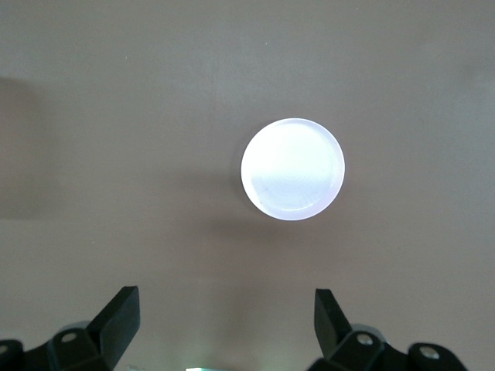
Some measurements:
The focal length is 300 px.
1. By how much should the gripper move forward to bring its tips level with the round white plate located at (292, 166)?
Roughly 386 mm.
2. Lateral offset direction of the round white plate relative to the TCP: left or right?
Right.
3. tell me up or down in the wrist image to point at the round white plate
Up.
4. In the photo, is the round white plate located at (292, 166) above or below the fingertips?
Above.
